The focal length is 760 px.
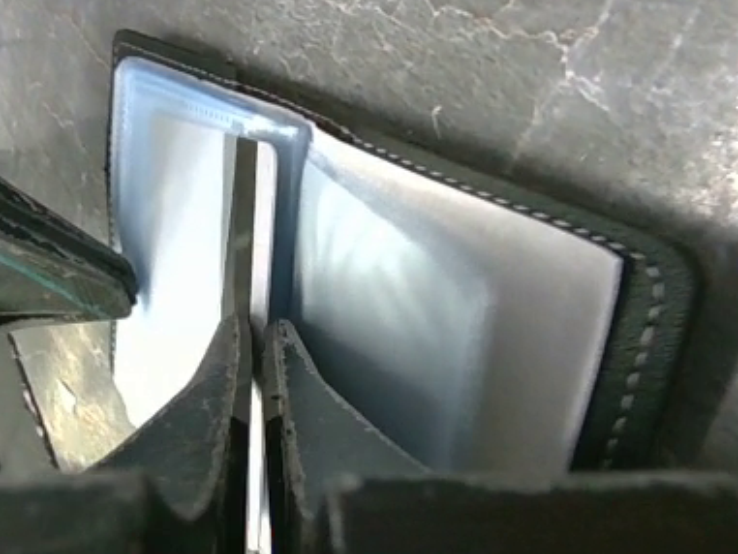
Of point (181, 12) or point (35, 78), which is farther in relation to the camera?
point (35, 78)

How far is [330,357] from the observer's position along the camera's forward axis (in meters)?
0.138

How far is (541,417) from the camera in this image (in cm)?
10.1

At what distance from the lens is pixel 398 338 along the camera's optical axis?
12.3cm

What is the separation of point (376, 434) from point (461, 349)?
0.025 m

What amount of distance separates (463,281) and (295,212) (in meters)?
0.044

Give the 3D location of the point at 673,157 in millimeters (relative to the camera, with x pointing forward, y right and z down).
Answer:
(94, 35, -14)

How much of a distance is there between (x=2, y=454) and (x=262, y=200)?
27.7 cm

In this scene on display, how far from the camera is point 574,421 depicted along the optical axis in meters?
0.097

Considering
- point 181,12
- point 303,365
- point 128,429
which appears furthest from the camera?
point 128,429

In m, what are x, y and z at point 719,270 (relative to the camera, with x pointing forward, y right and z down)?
(0.091, 0.039, -0.001)

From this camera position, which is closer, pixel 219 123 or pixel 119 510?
pixel 119 510

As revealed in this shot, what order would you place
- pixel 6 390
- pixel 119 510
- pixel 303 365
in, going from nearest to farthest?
pixel 119 510
pixel 303 365
pixel 6 390

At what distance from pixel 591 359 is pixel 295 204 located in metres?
0.065

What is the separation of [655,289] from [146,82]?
0.128m

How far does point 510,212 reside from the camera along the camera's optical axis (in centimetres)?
10.1

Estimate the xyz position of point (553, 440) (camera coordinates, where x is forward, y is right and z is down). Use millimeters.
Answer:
(100, 23, 21)

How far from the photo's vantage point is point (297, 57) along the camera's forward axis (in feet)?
0.473

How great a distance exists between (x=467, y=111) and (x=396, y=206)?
18 mm

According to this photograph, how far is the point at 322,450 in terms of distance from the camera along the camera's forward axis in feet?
0.279

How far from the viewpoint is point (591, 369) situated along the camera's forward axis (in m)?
0.095

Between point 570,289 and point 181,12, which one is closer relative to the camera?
point 570,289

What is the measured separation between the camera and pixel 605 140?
10.0 cm
